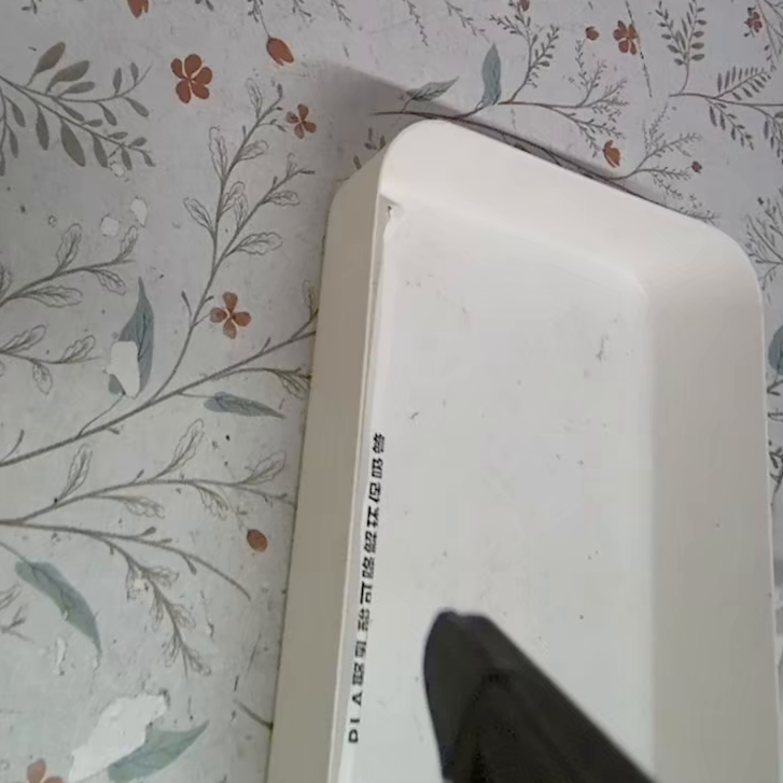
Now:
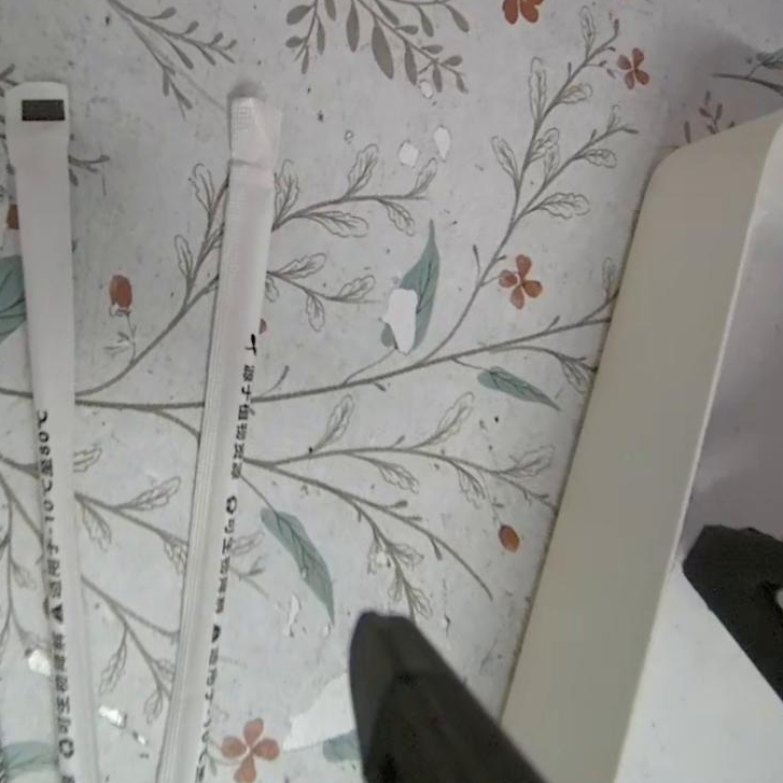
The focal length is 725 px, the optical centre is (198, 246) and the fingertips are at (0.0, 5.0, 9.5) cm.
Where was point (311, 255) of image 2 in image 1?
[31, 329]
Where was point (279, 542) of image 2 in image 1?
[37, 590]
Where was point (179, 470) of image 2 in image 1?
out of view
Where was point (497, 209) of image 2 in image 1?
[198, 258]
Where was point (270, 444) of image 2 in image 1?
[15, 503]
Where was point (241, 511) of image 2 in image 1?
out of view
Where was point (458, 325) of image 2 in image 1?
[178, 363]
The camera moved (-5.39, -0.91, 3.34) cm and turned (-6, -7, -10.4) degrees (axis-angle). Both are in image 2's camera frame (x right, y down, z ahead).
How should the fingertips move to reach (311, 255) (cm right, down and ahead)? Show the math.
In image 1: (31, 329)
Lens distortion: small
With the camera's turn undone = (31, 329) rotated by (6, 7, 10.4) degrees = (117, 229)
Parallax in x = 117 - 311 = -194 px
Pixels from centre = 117 - 198 = -81 px
Depth = (focal length * move right - pixels from centre * move ahead) / parallax = (725 * (-5.39) - (-81) * 3.34) / (-194) = (-3907.75 - (-270.54)) / (-194) = -3637.21 / (-194) = 18.7 cm
Right of the camera = (x - centre x) * depth / focal length = (311 - 198) * 18.7 / 725 = 2.9 cm
Down from the camera = (y - centre y) * depth / focal length = (255 - 246) * 18.7 / 725 = 0.2 cm
From the fingertips = (right, down, depth) - fingertips = (2.9, 0.2, 18.7) - (0.0, 5.0, 9.5) = (2.9, -4.8, 9.2) cm
Between the fingers? no
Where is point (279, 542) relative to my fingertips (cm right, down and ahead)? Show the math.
In image 1: (37, 590)
Lens distortion: small
With the camera's turn undone = (37, 590) rotated by (6, 7, 10.4) degrees = (83, 470)
Parallax in x = 83 - 279 = -196 px
Pixels from centre = 83 - 198 = -115 px
Depth = (focal length * move right - pixels from centre * move ahead) / parallax = (725 * (-5.39) - (-115) * 3.34) / (-196) = (-3907.75 - (-384.1)) / (-196) = -3523.65 / (-196) = 18.0 cm
Right of the camera ~ 2.0 cm
Down from the camera ~ 6.9 cm
From the fingertips = (right, down, depth) - fingertips = (2.0, 6.9, 18.0) - (0.0, 5.0, 9.5) = (2.0, 1.9, 8.5) cm
Between the fingers? no
